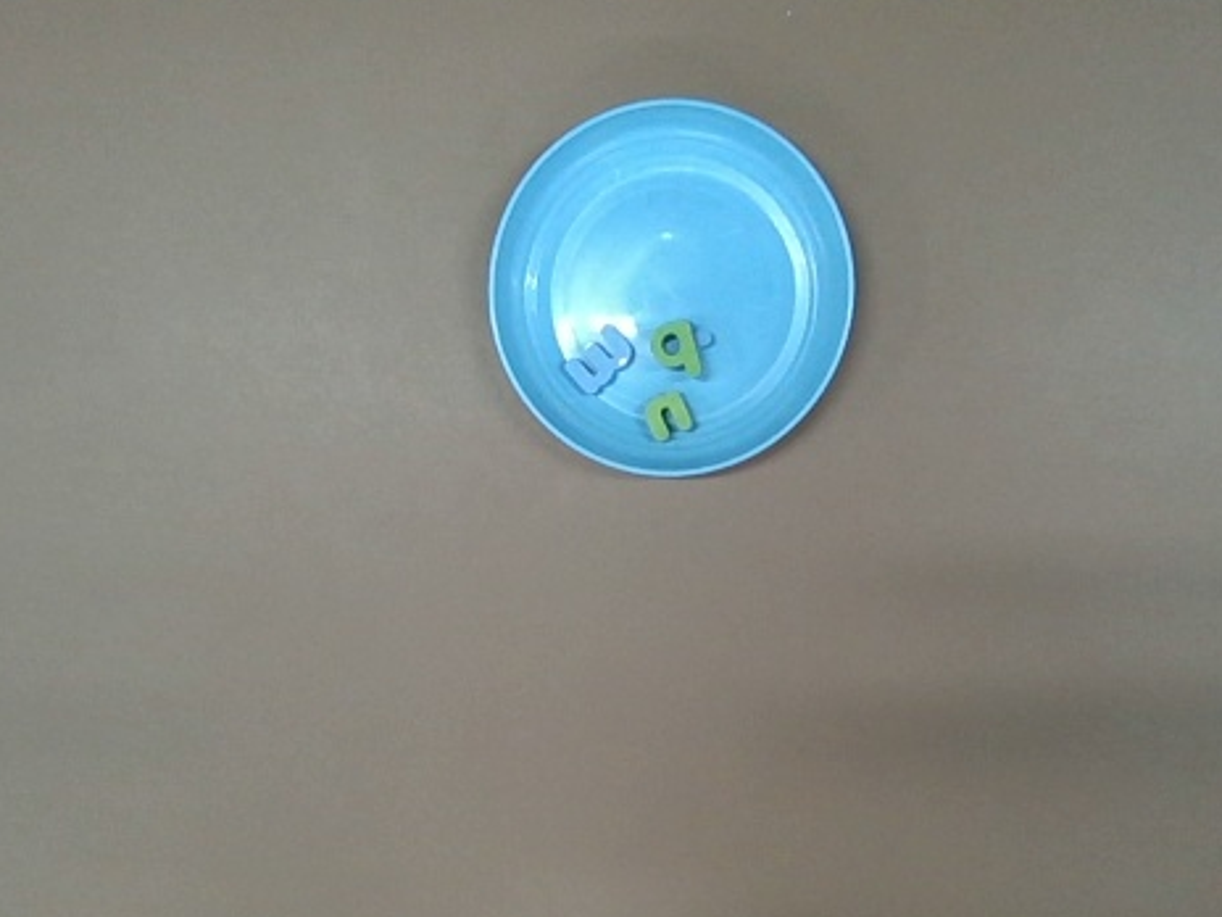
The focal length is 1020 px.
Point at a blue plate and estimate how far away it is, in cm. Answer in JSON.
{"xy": [675, 251], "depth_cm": 56.9}
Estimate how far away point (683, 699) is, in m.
0.617
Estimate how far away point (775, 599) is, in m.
0.604
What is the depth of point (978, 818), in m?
0.619
